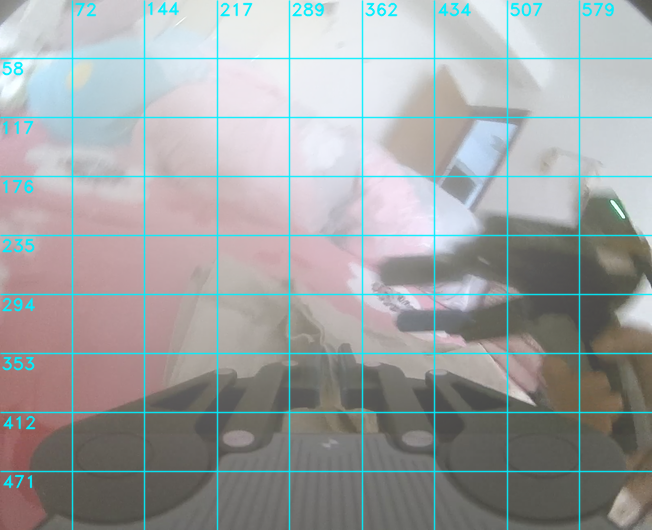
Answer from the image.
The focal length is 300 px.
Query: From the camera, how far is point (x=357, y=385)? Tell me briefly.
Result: About 9 centimetres from the camera.
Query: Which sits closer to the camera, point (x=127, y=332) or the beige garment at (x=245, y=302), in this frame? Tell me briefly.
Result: Point (x=127, y=332).
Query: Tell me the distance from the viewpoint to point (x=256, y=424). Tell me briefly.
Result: It's roughly 6 centimetres from the lens.
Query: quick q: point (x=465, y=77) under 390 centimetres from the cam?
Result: yep
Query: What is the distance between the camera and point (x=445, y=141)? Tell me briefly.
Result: Depth: 253 centimetres.
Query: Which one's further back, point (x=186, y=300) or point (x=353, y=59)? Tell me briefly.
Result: It would be point (x=353, y=59).
